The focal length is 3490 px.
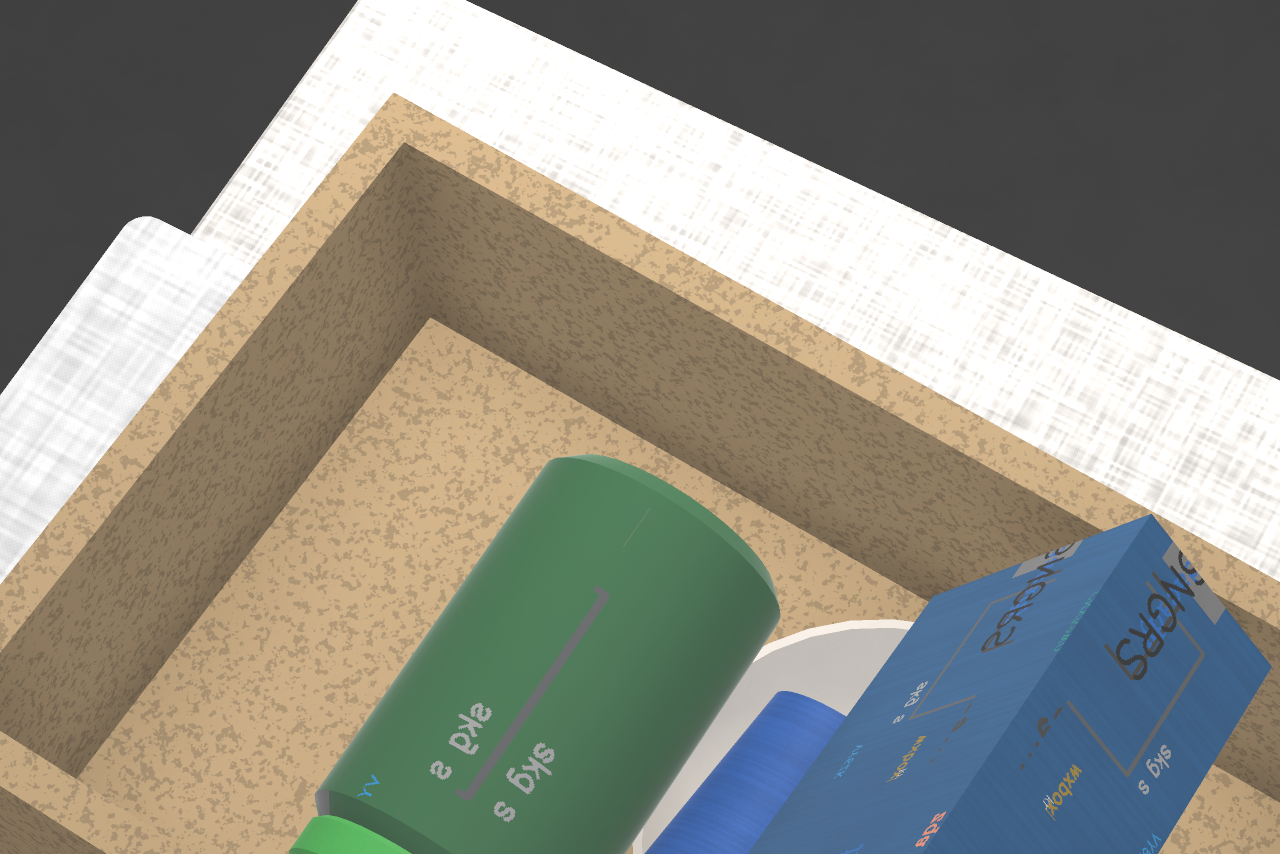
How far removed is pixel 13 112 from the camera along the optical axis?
236.3 centimetres

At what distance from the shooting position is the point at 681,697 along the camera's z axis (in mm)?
1009

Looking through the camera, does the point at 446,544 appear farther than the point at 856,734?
Yes

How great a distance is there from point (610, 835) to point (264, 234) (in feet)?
1.103

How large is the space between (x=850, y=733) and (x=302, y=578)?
0.239 m

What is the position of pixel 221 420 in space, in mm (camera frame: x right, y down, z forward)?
(-133, -2, 1109)

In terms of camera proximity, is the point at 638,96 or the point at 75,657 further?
the point at 638,96

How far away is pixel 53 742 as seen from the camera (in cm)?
112.1

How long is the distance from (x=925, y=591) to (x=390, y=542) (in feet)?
0.599

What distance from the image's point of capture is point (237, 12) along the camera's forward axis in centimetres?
239.7

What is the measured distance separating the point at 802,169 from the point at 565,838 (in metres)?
0.352

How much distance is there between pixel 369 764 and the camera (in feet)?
3.258

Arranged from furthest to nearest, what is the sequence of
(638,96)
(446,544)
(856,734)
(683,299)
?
(638,96)
(446,544)
(683,299)
(856,734)

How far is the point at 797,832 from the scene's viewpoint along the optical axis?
3.253ft

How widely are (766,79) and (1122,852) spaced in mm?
1446

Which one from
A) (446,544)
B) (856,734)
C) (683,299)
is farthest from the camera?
(446,544)

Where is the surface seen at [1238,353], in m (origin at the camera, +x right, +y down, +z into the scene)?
(0.387, -0.048, 2.262)

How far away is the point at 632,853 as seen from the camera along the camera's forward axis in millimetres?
1139

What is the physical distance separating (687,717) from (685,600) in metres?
0.035

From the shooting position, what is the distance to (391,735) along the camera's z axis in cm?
99.6

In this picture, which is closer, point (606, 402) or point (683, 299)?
point (683, 299)

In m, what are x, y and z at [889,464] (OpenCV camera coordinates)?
(0.079, 0.012, 1.109)

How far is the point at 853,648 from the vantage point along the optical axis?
1.142 m
